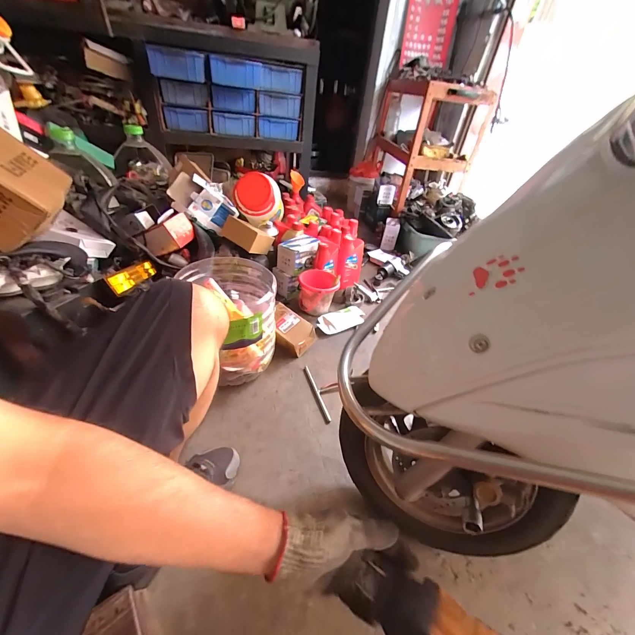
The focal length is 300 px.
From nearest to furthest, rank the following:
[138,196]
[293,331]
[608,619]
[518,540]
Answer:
[518,540] → [608,619] → [293,331] → [138,196]

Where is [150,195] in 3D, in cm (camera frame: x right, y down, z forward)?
(-62.0, -45.5, 112.2)

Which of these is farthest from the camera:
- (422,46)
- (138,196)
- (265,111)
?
(422,46)

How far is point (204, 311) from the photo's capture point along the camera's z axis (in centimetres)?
37.4

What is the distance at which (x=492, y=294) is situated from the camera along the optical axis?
0.296 m

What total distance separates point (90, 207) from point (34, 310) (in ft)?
1.359

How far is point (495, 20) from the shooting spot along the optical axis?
1.774m

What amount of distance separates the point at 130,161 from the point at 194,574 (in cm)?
137.1

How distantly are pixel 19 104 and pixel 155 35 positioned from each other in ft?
1.854

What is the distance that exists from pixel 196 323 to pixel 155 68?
1.410 meters

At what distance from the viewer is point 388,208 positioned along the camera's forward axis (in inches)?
77.40

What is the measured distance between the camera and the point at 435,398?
31.1cm

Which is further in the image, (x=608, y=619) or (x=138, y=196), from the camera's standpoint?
(x=138, y=196)

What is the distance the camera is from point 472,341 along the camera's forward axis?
29.5 centimetres

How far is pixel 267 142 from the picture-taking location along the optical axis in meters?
1.570

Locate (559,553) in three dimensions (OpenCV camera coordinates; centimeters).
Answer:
(50.0, 48.8, 62.4)

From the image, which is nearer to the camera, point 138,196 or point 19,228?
point 19,228

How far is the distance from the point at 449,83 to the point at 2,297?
1.910m

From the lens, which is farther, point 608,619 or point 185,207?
point 185,207

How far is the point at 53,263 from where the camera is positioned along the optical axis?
0.707 m

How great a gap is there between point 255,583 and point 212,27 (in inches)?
69.45

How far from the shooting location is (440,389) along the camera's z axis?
307 millimetres

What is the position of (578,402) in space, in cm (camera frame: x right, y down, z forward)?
(21.8, 7.0, 25.2)
